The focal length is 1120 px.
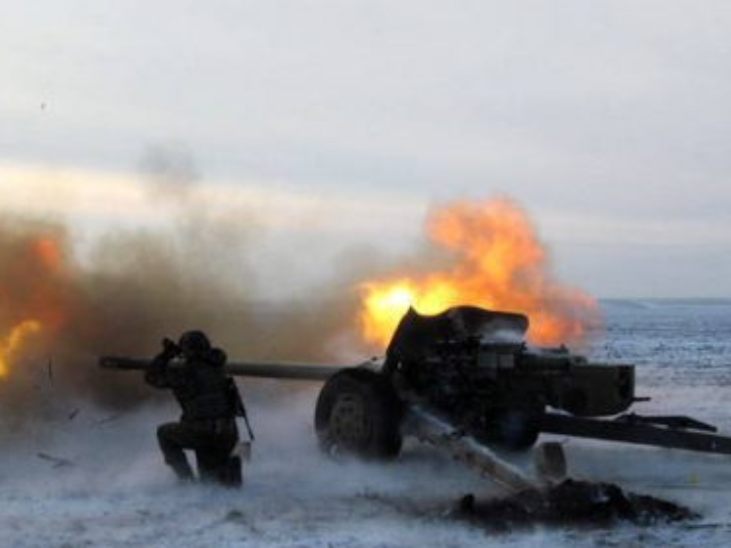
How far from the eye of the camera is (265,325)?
1683 cm

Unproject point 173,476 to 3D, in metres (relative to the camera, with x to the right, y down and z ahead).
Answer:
(-1.73, 1.83, 9.93)

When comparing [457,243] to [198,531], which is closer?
[198,531]

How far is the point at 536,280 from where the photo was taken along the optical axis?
46.3 feet

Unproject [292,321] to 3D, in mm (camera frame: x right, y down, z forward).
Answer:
(-1108, 734, 17008)

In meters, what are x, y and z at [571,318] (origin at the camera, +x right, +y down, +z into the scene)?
(2.61, 0.57, 14.35)

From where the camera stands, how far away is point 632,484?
1023 centimetres

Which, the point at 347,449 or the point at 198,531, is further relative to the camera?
the point at 347,449

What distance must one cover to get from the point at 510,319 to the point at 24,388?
5.53 meters

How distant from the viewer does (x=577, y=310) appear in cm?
1429

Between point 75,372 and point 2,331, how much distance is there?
1101 mm

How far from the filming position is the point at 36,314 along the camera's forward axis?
1329 cm

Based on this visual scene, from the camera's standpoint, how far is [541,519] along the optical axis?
7.84 meters

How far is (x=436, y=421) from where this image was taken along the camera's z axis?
33.4 ft

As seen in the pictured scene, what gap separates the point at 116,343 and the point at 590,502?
26.2 feet

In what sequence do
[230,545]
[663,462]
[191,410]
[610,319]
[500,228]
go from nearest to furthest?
[230,545] < [191,410] < [663,462] < [500,228] < [610,319]

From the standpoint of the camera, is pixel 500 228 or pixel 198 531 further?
pixel 500 228

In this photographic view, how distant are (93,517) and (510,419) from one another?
4417mm

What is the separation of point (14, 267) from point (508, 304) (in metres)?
6.03

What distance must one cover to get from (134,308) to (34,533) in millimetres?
7326

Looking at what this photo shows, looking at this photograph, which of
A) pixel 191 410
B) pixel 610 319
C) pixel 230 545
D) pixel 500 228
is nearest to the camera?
pixel 230 545

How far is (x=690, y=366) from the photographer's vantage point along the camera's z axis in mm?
27783

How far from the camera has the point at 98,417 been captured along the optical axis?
13.2 m
